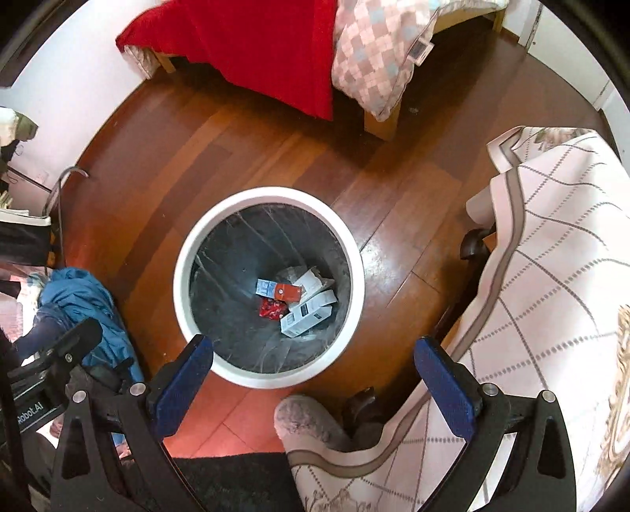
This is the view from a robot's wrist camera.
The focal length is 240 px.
Question: Depth of the spot at pixel (236, 319) from the viewer?
Answer: Estimated at 40.3 centimeters.

Question: Depth of the spot at pixel (501, 165) from the viewer?
Answer: Estimated at 31.3 centimeters.

Question: Depth of the spot at pixel (215, 381) from the viewer?
Answer: Estimated at 53.3 centimeters.

Question: Depth of the spot at pixel (386, 180) from the viewer?
Answer: Estimated at 57.3 centimeters.

Question: Depth of the spot at pixel (342, 236) from the viewer?
Answer: Estimated at 26.9 centimeters.

Question: Depth of the spot at pixel (323, 127) from the viewer?
Answer: Estimated at 63.3 centimeters.

